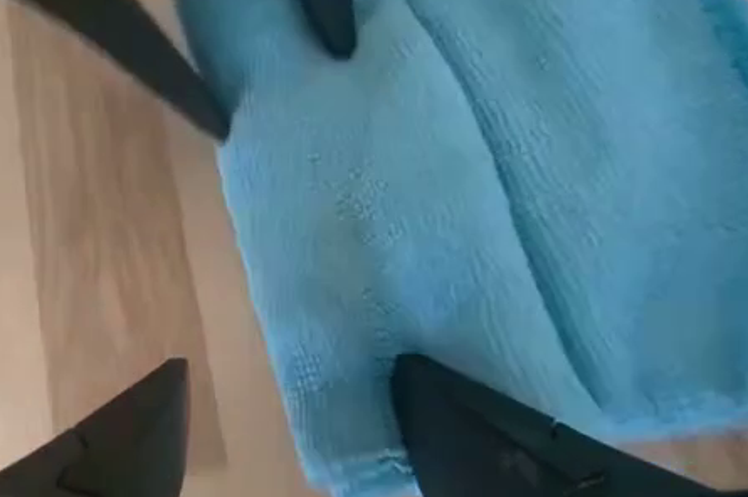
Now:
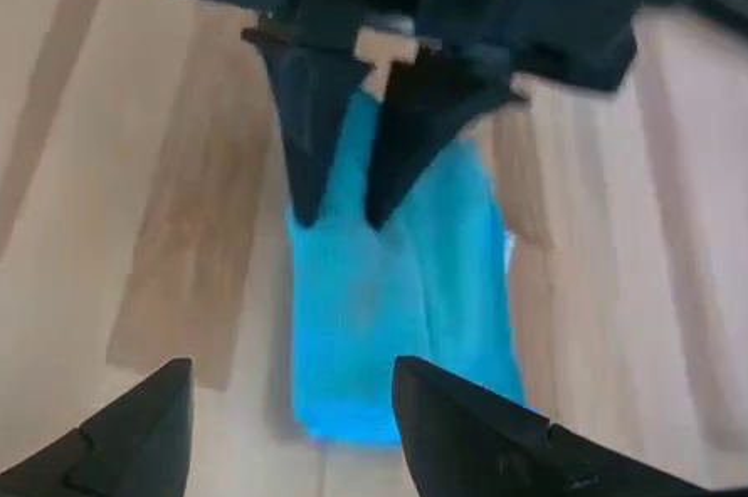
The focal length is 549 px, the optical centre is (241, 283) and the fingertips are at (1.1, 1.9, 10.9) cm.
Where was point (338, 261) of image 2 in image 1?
[287, 161]
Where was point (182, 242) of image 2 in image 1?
[91, 271]
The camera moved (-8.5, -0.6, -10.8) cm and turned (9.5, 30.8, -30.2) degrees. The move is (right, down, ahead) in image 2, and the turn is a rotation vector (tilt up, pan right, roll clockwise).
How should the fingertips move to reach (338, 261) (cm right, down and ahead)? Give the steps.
In image 1: (287, 161)
Lens distortion: small
Corrected for the turn = (287, 161) rotated by (-9.5, -30.8, 30.2) degrees = (27, 207)
Shift in x = 27 - 338 = -311 px
Pixels from centre = 27 - 241 = -214 px
Depth = (focal length · move right - pixels from centre · move ahead) / shift = (549 · (-8.5) - (-214) · (-10.8)) / (-311) = (-4666.5 - 2311.2) / (-311) = -6977.7 / (-311) = 22.4 cm
Right of the camera = (x - centre x) · depth / focal length = (338 - 241) · 22.4 / 549 = 4.0 cm
Down from the camera = (y - centre y) · depth / focal length = (261 - 283) · 22.4 / 549 = -0.9 cm
Offset = (right, down, depth) - fingertips = (4.0, -0.9, 22.4) - (1.1, 1.9, 10.9) = (2.9, -2.8, 11.5) cm
Would closing now pinch that exact spot? no
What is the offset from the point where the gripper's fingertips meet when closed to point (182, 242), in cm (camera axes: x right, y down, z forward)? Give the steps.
In image 1: (91, 271)
Lens distortion: small
Corrected for the turn = (91, 271) rotated by (-9.5, -30.8, 30.2) degrees = (-295, 174)
Shift in x = -295 - 182 = -477 px
Pixels from centre = -295 - 241 = -536 px
Depth = (focal length · move right - pixels from centre · move ahead) / shift = (549 · (-8.5) - (-536) · (-10.8)) / (-477) = (-4666.5 - 5788.8) / (-477) = -10455.3 / (-477) = 21.9 cm
Right of the camera = (x - centre x) · depth / focal length = (182 - 241) · 21.9 / 549 = -2.4 cm
Down from the camera = (y - centre y) · depth / focal length = (242 - 283) · 21.9 / 549 = -1.6 cm
Offset = (right, down, depth) - fingertips = (-2.4, -1.6, 21.9) - (1.1, 1.9, 10.9) = (-3.5, -3.5, 11.0) cm
Would closing now pinch that exact spot? no
